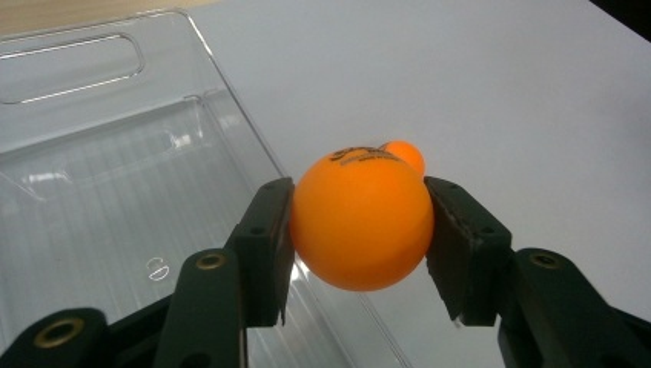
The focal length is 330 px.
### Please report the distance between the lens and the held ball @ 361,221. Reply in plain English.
The distance from the camera to the held ball @ 361,221 is 7.0 centimetres.

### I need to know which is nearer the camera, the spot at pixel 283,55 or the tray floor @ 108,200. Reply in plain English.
From the camera's viewpoint, the closer of the spot at pixel 283,55 and the tray floor @ 108,200 is the tray floor @ 108,200.

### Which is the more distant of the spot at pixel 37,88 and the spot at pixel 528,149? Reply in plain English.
Of the spot at pixel 37,88 and the spot at pixel 528,149, the one with the larger depth is the spot at pixel 528,149.

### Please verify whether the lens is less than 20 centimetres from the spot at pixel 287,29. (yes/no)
no

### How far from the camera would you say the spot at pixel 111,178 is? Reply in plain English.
The range from the camera to the spot at pixel 111,178 is 22.6 centimetres.

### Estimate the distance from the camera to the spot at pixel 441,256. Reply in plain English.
The camera is separated from the spot at pixel 441,256 by 7.6 centimetres.

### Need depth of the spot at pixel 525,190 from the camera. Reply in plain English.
Relative to the camera, the spot at pixel 525,190 sits at a depth of 28.3 centimetres.

